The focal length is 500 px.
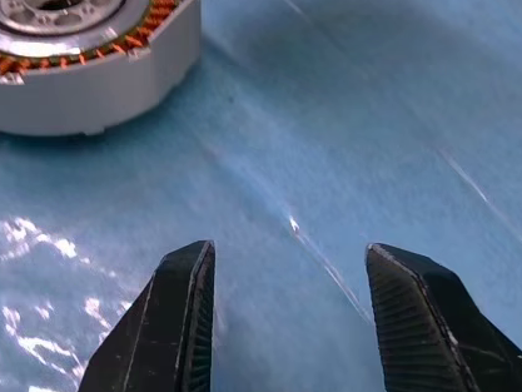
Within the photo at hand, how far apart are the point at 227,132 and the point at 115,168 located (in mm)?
39

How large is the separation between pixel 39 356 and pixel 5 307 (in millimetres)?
17

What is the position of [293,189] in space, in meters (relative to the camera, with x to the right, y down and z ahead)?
(0.010, -0.002, 0.154)

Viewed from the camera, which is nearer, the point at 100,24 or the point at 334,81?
the point at 100,24

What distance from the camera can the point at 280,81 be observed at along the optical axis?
0.604 feet

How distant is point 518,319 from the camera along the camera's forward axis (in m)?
0.134

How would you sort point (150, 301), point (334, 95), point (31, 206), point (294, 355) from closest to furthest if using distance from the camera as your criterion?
point (150, 301) < point (294, 355) < point (31, 206) < point (334, 95)

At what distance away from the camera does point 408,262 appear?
0.283ft

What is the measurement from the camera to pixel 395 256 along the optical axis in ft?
0.296

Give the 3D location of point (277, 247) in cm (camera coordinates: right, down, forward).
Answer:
(0.5, 1.5, 14.2)

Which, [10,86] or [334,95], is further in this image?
[334,95]

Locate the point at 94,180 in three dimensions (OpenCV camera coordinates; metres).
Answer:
(-0.052, -0.004, 0.151)

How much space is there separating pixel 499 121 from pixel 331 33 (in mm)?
73

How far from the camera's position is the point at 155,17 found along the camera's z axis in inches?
6.13

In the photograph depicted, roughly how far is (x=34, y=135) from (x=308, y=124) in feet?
0.292

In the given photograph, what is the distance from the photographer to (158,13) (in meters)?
0.156

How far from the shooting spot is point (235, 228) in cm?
14.4

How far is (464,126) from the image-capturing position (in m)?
0.177

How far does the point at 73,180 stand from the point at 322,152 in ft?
0.264

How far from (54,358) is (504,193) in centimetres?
14.2

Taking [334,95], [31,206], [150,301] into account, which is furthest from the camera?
[334,95]

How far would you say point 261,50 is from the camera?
0.194 meters

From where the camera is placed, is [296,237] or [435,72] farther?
[435,72]
